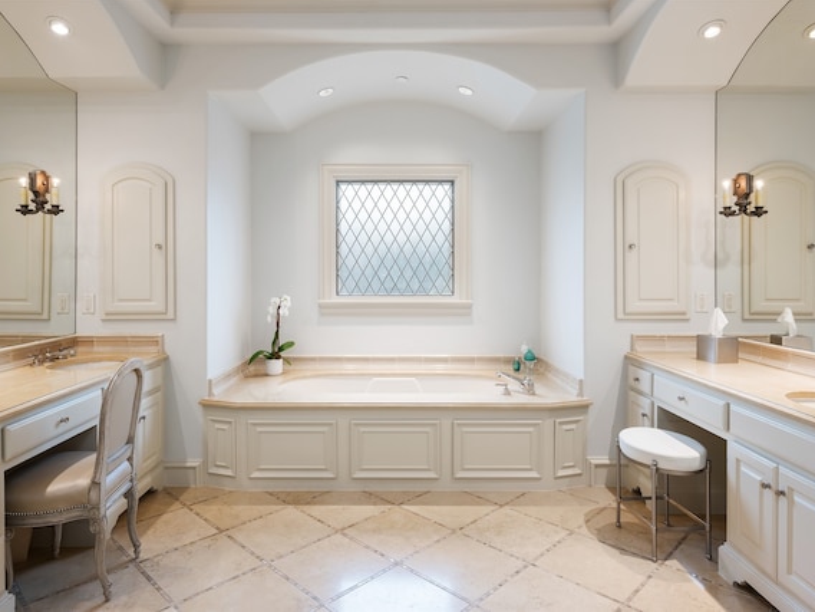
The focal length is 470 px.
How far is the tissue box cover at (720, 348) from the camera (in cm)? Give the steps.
Edges: (696, 348), (739, 348)
Physical size ≈ 23.5 cm
Apparent size = 739 - 696 = 43 px
Distance from the camera = focal length · physical size / apparent size = 470 · 23.5 / 43 = 256.9 cm
